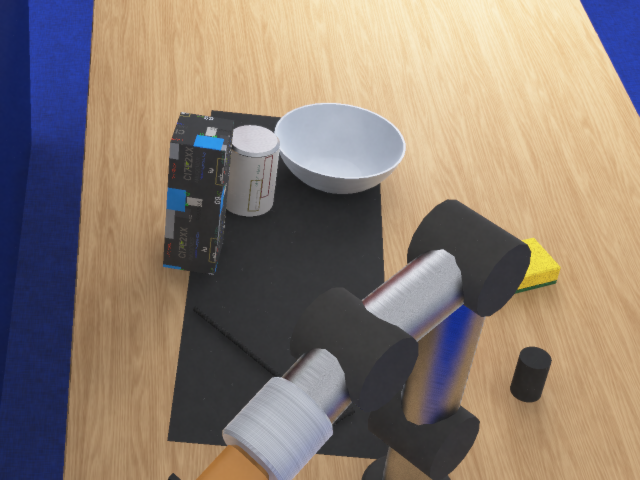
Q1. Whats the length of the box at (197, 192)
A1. 0.21 metres.

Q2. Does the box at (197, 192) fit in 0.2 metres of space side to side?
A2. Yes.

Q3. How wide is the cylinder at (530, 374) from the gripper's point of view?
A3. Just about 0.04 metres.

